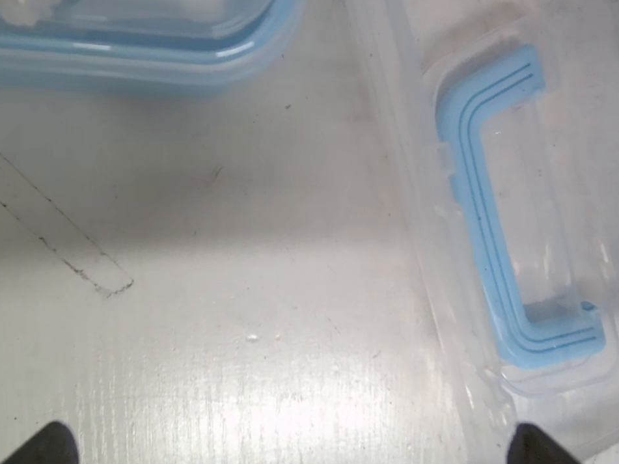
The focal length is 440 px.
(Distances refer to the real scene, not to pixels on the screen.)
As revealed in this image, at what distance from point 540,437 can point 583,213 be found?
16.0 cm

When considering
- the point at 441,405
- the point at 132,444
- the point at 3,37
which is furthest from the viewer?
the point at 441,405

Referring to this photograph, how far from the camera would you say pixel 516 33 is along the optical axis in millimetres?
199

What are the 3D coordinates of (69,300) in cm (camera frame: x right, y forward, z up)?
(-9.2, 16.6, -2.4)

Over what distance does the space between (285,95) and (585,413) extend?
0.676 feet

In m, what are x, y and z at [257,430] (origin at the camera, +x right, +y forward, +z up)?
(-0.022, 0.188, -0.077)

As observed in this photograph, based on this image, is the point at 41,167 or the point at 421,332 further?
the point at 421,332

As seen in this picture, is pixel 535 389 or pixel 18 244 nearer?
pixel 18 244

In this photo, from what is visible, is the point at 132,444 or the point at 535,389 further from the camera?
the point at 535,389

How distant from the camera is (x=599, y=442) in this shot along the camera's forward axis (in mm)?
231

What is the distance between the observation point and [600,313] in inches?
8.84

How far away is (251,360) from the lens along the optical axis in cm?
18.5

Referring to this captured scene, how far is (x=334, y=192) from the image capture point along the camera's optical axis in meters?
0.186

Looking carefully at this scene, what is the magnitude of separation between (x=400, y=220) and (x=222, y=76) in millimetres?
95

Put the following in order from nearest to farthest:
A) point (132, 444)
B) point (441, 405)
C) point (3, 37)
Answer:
point (3, 37) < point (132, 444) < point (441, 405)

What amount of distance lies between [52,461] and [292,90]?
0.139m

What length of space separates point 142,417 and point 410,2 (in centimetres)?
19.6

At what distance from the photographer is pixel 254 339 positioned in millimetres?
184

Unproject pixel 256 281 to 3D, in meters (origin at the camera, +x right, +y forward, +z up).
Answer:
(-0.022, 0.182, -0.018)

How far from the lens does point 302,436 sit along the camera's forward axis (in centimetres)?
19.3

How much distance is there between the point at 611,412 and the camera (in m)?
0.232

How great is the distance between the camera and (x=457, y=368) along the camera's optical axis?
20.7 centimetres
